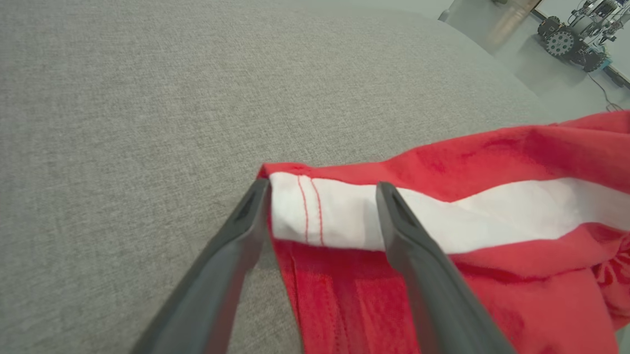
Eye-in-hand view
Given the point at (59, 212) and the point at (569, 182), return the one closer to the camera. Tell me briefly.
The point at (59, 212) is nearer.
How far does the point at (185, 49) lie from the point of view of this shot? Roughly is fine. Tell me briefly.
Approximately 173 mm.
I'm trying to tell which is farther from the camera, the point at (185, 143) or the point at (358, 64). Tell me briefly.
I'd go with the point at (358, 64).
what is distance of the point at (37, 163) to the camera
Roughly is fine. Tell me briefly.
104 mm or so.
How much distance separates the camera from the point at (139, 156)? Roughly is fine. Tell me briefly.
About 121 mm.
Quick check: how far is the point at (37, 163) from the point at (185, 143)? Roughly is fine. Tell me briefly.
approx 57 mm
